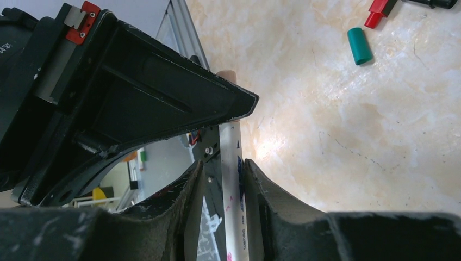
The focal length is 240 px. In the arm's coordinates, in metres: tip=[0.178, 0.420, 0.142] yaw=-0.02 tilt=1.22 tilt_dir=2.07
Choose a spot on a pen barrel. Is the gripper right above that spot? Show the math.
Pen barrel: pixel (231, 179)
Going straight down, the gripper lands at: (333, 160)
Gap right in the image ≈ 0.012 m, ignoring height (the point only appears left of the landing spot because of the viewpoint)
Gap up in the image ≈ -0.009 m
Image right, in the arm's axes = (cos(yaw), sin(yaw)) = (cos(-0.02), sin(-0.02)) = (1.000, -0.020)
Image up, in the arm's axes = (-sin(yaw), cos(yaw)) = (0.020, 1.000)
Move = gap right × image right + gap up × image up = 0.012 × (1.000, -0.020) + (-0.009) × (0.020, 1.000) = (0.012, -0.009) m
New position = tip + move = (0.178, 0.420) + (0.012, -0.009) = (0.190, 0.411) m
Distance to move = √(0.012² + (-0.009)²) = 0.015 m
Lined up (within 0.02 m)? 0.015 < 0.02, so yes
